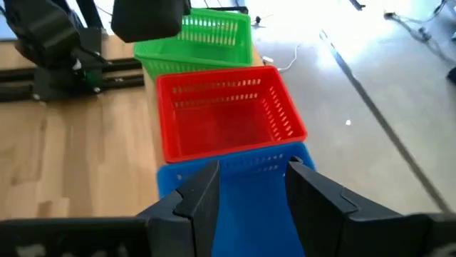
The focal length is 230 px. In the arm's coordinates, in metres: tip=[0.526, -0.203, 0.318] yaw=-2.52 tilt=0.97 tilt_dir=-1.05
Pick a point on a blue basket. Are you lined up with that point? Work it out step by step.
Blue basket: pixel (235, 193)
Going straight down, the gripper lands at: (221, 236)
Offset right in the image ~ 0.015 m
Offset up in the image ~ 0.047 m
Image right, in the arm's axes = (cos(yaw), sin(yaw)) = (cos(-2.52), sin(-2.52)) = (-0.813, -0.582)
Image up, in the arm's axes = (-sin(yaw), cos(yaw)) = (0.582, -0.813)
Move = offset right * image right + offset up * image up = 0.015 * (-0.813, -0.582) + 0.047 * (0.582, -0.813) = (0.015, -0.047) m
New position = tip + move = (0.526, -0.203) + (0.015, -0.047) = (0.541, -0.250) m
Length of the move = sqrt(0.015**2 + (-0.047)**2) = 0.049 m
Lined up (within 0.02 m)? 0.049 >= 0.02, so no
